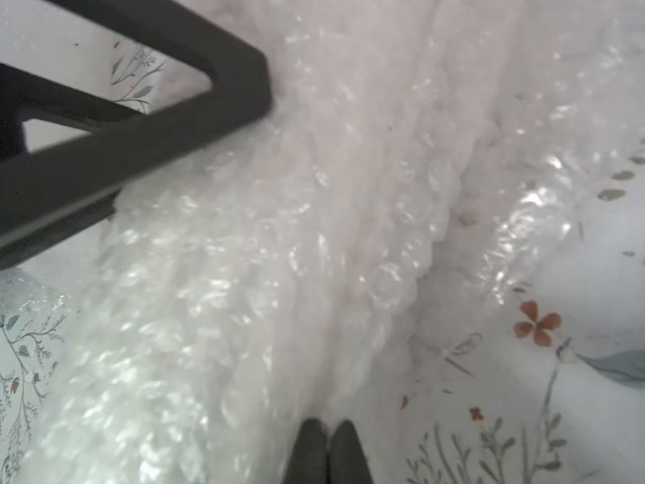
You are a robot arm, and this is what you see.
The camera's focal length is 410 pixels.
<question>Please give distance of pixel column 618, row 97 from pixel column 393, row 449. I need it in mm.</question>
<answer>Somewhere around 129 mm.</answer>
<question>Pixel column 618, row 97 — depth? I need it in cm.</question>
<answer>I'd say 12.5 cm.</answer>
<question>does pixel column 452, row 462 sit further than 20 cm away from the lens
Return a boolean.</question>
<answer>false</answer>
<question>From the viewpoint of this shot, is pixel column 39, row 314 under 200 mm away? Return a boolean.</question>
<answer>false</answer>
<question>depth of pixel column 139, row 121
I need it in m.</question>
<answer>Somewhere near 0.081 m.</answer>
